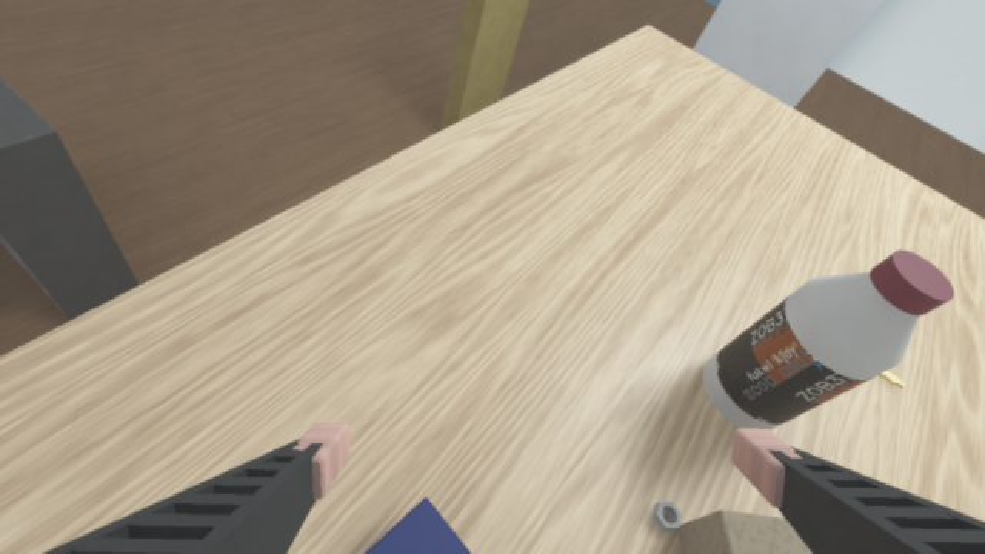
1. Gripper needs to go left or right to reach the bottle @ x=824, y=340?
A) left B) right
B
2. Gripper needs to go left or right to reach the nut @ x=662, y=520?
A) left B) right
B
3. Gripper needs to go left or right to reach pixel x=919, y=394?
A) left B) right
B
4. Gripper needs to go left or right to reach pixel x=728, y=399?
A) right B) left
A
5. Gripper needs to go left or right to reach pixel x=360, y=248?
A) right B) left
B
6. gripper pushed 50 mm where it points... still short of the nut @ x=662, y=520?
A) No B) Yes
B
